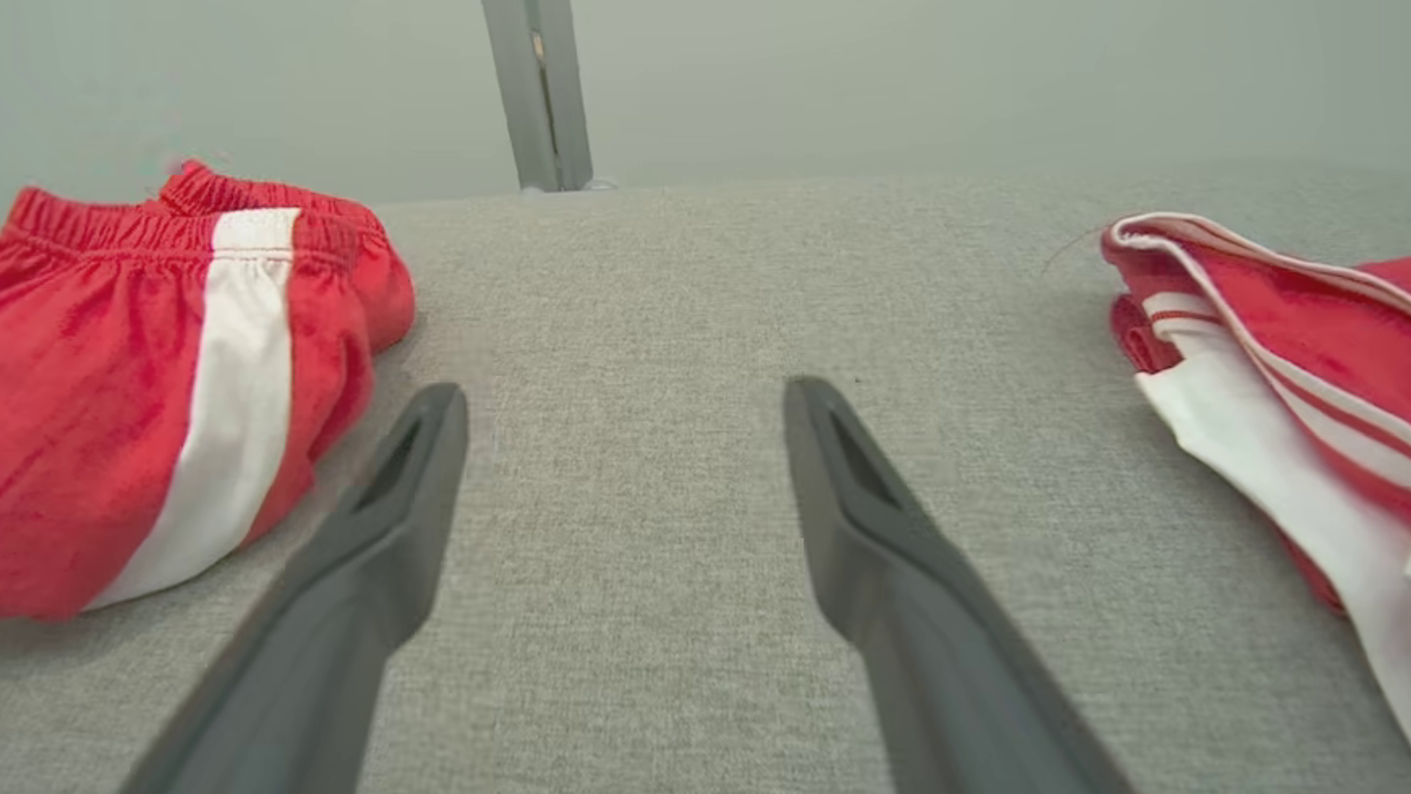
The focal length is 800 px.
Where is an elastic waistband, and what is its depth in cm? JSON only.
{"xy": [73, 227], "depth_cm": 24.3}
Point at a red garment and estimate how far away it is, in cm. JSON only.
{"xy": [203, 192], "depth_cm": 26.5}
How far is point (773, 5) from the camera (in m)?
0.661
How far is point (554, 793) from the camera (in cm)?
17.7
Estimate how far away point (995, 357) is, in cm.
27.4
